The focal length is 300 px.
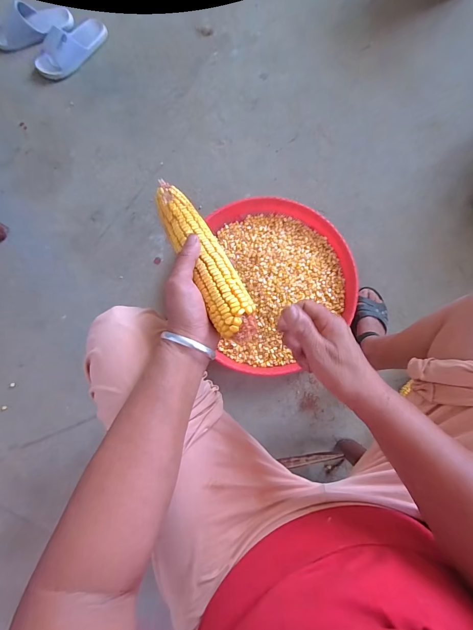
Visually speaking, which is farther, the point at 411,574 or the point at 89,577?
the point at 411,574

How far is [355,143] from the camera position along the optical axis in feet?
2.950

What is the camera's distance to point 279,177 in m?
0.892

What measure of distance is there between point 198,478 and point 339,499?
0.164 metres

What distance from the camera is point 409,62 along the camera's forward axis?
929mm

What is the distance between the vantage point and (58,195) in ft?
2.816

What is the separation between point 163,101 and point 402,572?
116.8 cm

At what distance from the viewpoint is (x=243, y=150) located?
2.928 ft

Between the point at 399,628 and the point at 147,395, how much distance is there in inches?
10.72

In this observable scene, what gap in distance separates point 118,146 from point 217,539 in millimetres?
1010

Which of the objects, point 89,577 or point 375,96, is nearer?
point 89,577

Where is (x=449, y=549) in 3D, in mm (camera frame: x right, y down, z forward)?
(192, 212, 271)

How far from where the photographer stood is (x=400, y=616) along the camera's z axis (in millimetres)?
239

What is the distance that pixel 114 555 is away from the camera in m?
0.234

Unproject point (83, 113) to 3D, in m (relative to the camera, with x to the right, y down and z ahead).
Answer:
(-0.475, -0.623, 0.929)

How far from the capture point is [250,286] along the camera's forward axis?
0.772 metres

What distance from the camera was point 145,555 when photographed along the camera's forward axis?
0.251 meters

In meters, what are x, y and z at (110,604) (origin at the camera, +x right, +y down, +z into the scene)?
(-0.094, 0.216, 0.224)

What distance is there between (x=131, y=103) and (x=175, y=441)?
1.045m

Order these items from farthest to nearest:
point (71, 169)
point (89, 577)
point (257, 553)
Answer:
1. point (71, 169)
2. point (257, 553)
3. point (89, 577)

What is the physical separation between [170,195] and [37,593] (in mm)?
389

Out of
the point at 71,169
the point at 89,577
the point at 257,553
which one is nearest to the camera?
the point at 89,577

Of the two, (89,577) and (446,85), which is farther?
(446,85)
